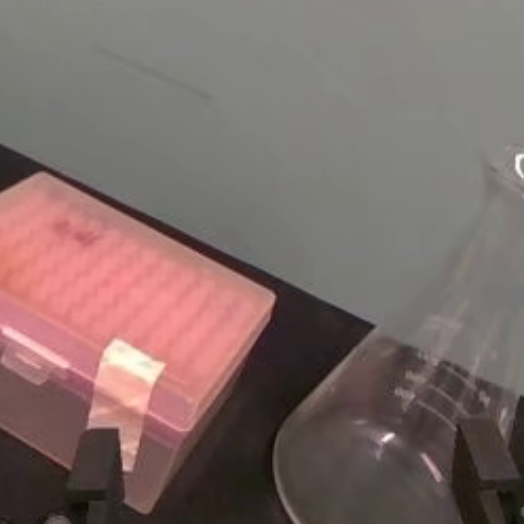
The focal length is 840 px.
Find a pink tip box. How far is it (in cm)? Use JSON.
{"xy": [28, 286], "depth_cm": 29.2}
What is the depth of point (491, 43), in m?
0.625
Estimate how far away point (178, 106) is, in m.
0.728
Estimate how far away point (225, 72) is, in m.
0.703
